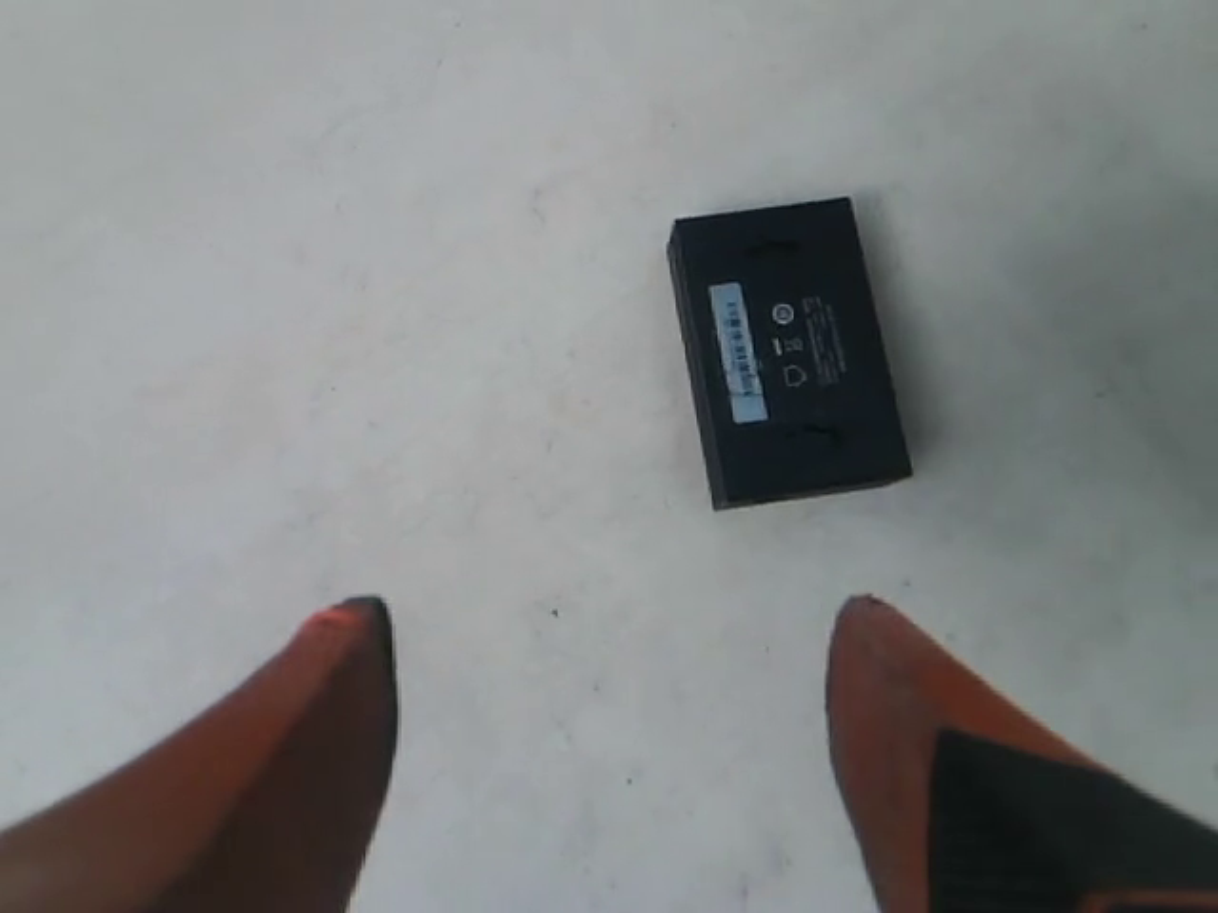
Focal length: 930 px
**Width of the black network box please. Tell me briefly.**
Around 5.3 centimetres across.

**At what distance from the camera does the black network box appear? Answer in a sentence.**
The black network box sits about 26.1 centimetres away.

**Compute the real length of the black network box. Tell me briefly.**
Estimated 8.2 centimetres.

